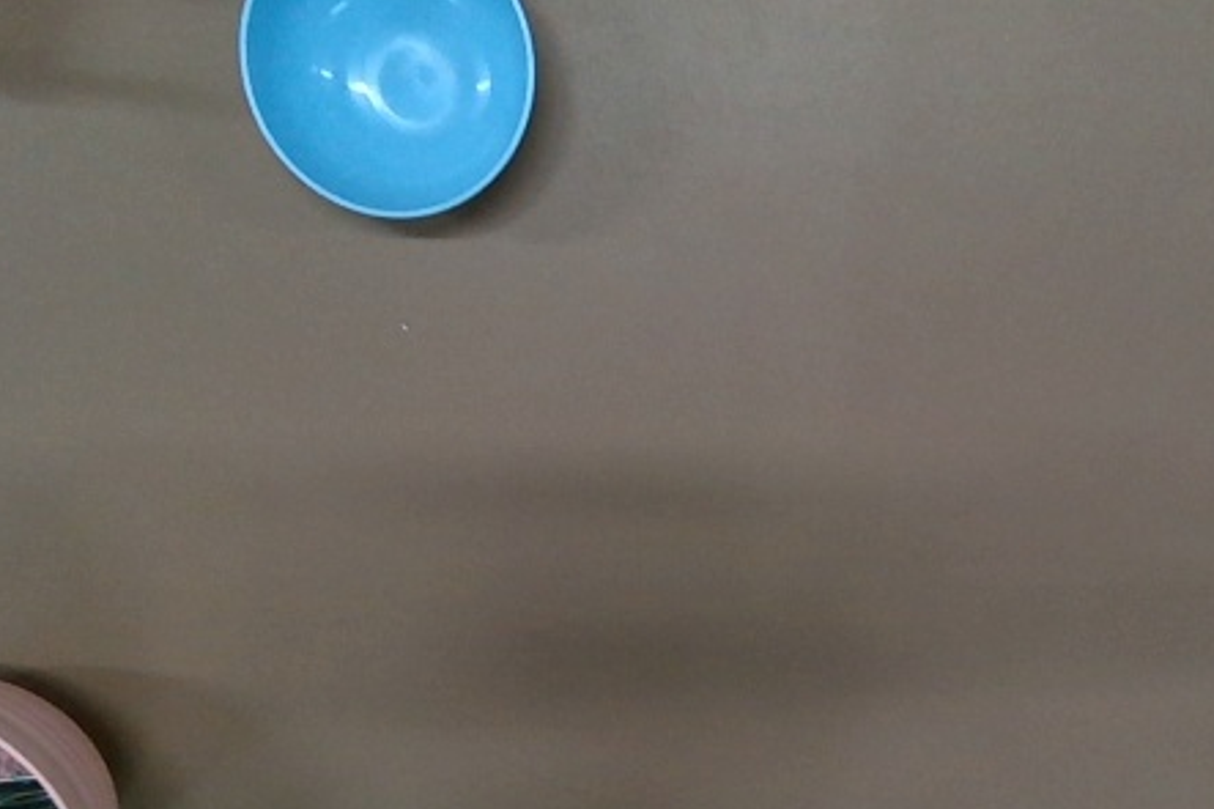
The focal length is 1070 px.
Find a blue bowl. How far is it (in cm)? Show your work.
Pixel: (387, 50)
Edge pixels: (242, 60), (533, 60)
Span in pixels = 533 - 242 = 291 px
Real span ≈ 13.2 cm
Distance from the camera = focal length * real span / span in pixels = 1070 * 13.2 / 291 = 48.5 cm
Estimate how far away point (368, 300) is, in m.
0.564
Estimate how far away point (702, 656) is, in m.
0.623
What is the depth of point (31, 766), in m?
0.534
